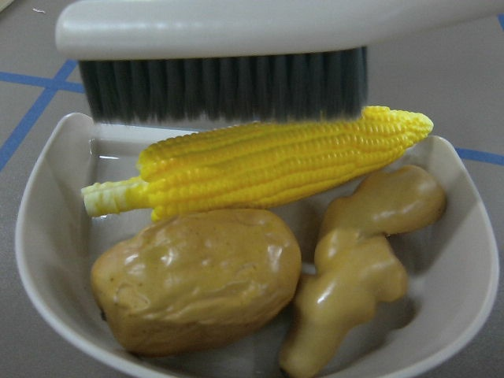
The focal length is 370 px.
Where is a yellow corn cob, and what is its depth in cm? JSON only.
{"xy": [268, 161], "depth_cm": 17.5}
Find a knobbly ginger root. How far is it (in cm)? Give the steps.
Pixel: (354, 268)
Edge pixels: (315, 253), (403, 294)
Apparent span = √((403 - 315)² + (294 - 253)²) = 97 px
Actual span ≈ 4.7 cm
Distance from the camera = focal length · actual span / apparent span = 370 · 4.7 / 97 = 17.9 cm
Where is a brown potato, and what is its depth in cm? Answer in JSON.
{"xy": [197, 276], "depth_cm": 14.2}
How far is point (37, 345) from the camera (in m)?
0.174
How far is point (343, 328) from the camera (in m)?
0.169
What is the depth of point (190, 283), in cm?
14.1
